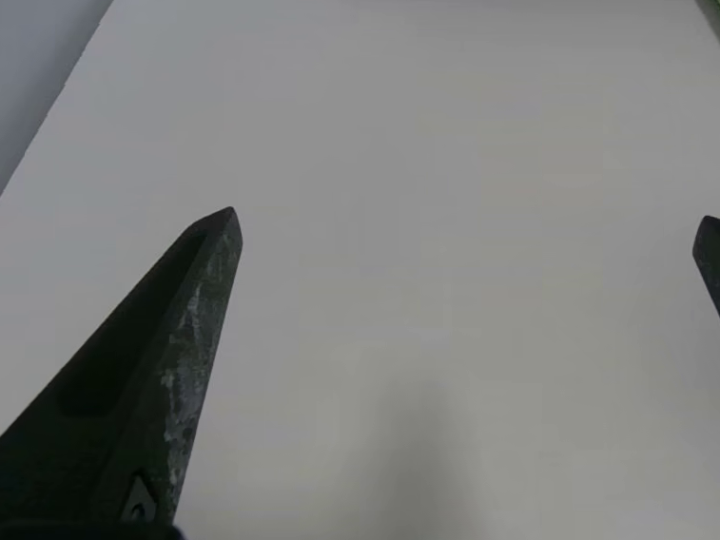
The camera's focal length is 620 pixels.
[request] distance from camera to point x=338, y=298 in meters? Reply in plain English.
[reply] Roughly 0.275 metres from the viewpoint.
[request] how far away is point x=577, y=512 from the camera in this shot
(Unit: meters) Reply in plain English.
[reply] I'd say 0.207 metres.
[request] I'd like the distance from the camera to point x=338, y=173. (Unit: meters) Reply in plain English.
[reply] Its depth is about 0.324 metres.
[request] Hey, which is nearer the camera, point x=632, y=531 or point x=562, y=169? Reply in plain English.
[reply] I'd say point x=632, y=531.
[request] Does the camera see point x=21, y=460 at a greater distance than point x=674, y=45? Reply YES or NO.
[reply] NO
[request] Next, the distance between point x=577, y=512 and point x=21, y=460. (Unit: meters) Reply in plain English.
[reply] Somewhere around 0.187 metres.
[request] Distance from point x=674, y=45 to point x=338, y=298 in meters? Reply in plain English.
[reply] Close to 0.271 metres.
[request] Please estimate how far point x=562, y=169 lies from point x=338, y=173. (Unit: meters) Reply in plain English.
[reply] Straight line: 0.117 metres.
